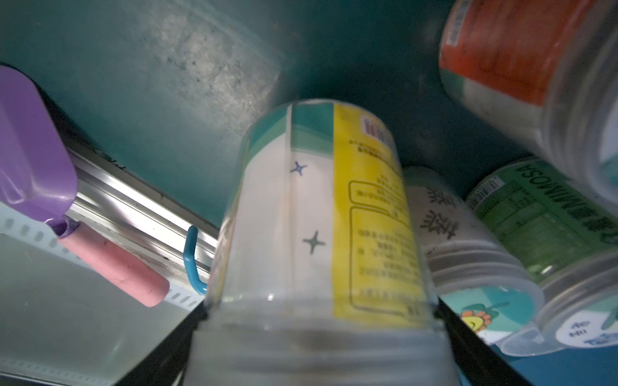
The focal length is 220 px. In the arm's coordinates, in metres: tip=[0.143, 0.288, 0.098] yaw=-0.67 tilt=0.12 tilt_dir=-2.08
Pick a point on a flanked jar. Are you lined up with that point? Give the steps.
Flanked jar: at (317, 217)
Spot straight below the gripper: (313, 185)
Error right in the image ≈ -0.002 m
Error up in the image ≈ 0.049 m (measured in the arm's xy plane; from this camera angle, the point appears below the landing spot)
Image right, in the arm's axes = (cos(yaw), sin(yaw)) = (cos(-0.67), sin(-0.67)) = (0.784, -0.621)
Image up, in the arm's axes = (-sin(yaw), cos(yaw)) = (0.621, 0.784)
Move = error right · image right + error up · image up = -0.002 · (0.784, -0.621) + 0.049 · (0.621, 0.784) = (0.029, 0.040) m
New position = tip + move = (0.143, 0.288) + (0.029, 0.040) = (0.172, 0.328) m
Distance to move = √(0.029² + 0.040²) = 0.049 m
Lined up (within 0.02 m)? 0.049 ≥ 0.02, so no
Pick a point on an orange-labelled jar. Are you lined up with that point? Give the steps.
Orange-labelled jar: at (501, 50)
Spot straight below the gripper: (313, 185)
Error right in the image ≈ 0.069 m
Error up in the image ≈ 0.090 m
Image right, in the arm's axes = (cos(yaw), sin(yaw)) = (cos(-0.67), sin(-0.67)) = (0.784, -0.621)
Image up, in the arm's axes = (-sin(yaw), cos(yaw)) = (0.621, 0.784)
Move = error right · image right + error up · image up = 0.069 · (0.784, -0.621) + 0.090 · (0.621, 0.784) = (0.110, 0.028) m
New position = tip + move = (0.143, 0.288) + (0.110, 0.028) = (0.253, 0.316) m
Distance to move = √(0.110² + 0.028²) = 0.114 m
Lined up (within 0.02 m)? 0.114 ≥ 0.02, so no
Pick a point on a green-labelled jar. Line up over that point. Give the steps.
Green-labelled jar: at (541, 214)
Spot straight below the gripper: (313, 185)
Error right in the image ≈ 0.138 m
Error up in the image ≈ 0.009 m (measured in the arm's xy plane; from this camera angle, the point appears below the landing spot)
Image right, in the arm's axes = (cos(yaw), sin(yaw)) = (cos(-0.67), sin(-0.67)) = (0.784, -0.621)
Image up, in the arm's axes = (-sin(yaw), cos(yaw)) = (0.621, 0.784)
Move = error right · image right + error up · image up = 0.138 · (0.784, -0.621) + 0.009 · (0.621, 0.784) = (0.114, -0.079) m
New position = tip + move = (0.143, 0.288) + (0.114, -0.079) = (0.257, 0.209) m
Distance to move = √(0.114² + (-0.079)²) = 0.139 m
Already lined up (within 0.02 m)? 0.139 ≥ 0.02, so no
